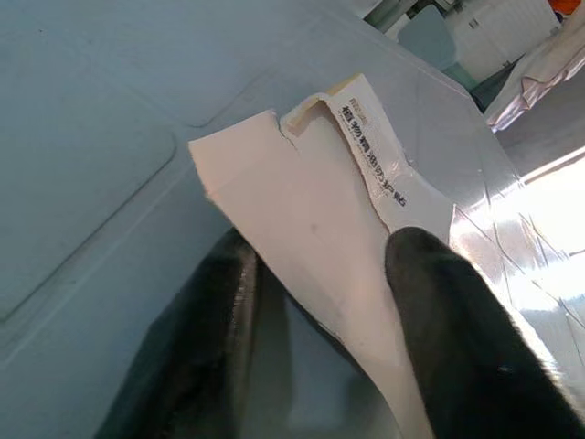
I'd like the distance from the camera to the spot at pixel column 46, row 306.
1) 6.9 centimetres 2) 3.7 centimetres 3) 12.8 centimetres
1) 6.9 centimetres
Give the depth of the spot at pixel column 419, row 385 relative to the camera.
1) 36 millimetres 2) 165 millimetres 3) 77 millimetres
3) 77 millimetres
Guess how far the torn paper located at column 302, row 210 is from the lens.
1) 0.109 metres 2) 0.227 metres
1) 0.109 metres
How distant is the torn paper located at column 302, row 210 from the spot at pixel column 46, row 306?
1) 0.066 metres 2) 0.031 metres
1) 0.066 metres
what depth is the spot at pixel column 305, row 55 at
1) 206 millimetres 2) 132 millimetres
1) 206 millimetres
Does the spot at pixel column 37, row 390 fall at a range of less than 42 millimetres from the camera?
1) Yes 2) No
2) No
